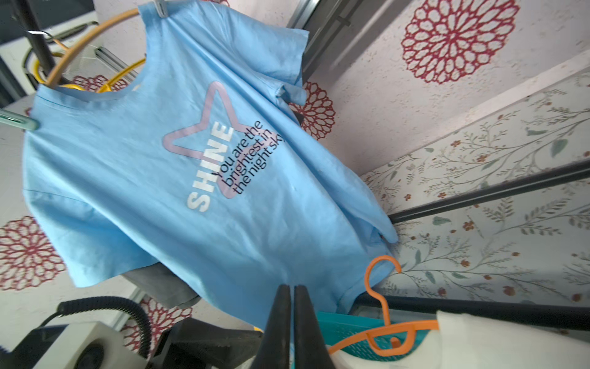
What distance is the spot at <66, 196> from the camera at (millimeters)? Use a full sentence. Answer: The spot at <66, 196> lies at roughly 288 millimeters from the camera.
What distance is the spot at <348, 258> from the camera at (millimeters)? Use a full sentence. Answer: The spot at <348, 258> lies at roughly 407 millimeters from the camera.
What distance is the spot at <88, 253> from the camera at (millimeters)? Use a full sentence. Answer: The spot at <88, 253> lies at roughly 283 millimeters from the camera.
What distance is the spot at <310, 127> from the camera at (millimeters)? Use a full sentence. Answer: The spot at <310, 127> lies at roughly 659 millimeters from the camera.
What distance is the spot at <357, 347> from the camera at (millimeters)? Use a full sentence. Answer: The spot at <357, 347> lies at roughly 269 millimeters from the camera.
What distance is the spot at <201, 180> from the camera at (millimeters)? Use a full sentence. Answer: The spot at <201, 180> lies at roughly 338 millimeters from the camera.
